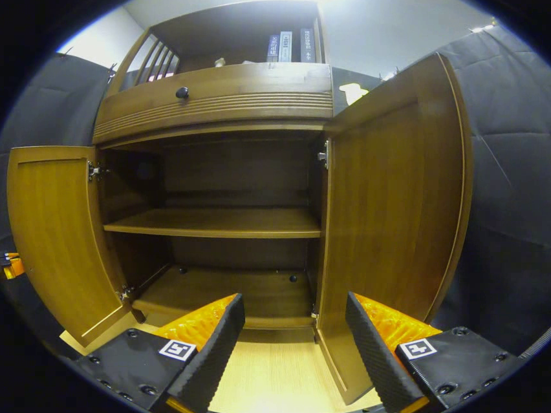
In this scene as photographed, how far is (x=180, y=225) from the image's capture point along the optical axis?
42.2cm

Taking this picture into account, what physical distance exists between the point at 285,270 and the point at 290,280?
2.79 inches

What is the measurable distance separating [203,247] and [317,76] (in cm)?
66.9

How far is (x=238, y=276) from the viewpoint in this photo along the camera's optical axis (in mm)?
647

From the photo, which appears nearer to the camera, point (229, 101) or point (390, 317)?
point (390, 317)

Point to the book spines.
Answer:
(286, 45)

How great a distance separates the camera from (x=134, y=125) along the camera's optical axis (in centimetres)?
33.2

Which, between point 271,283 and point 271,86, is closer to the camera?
point 271,86

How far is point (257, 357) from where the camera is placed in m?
0.348

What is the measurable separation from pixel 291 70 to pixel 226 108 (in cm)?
14.8

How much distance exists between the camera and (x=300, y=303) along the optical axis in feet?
1.583

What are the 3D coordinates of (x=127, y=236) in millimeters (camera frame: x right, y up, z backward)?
(-418, -90, -469)

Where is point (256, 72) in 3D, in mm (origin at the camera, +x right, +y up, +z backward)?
(-43, 286, -314)

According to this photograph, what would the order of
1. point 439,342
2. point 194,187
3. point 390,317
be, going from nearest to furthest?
point 439,342, point 390,317, point 194,187

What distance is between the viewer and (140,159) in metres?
0.530

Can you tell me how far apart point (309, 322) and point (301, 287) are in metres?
0.167

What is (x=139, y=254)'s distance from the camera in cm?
51.6

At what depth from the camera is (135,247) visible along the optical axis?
501 millimetres
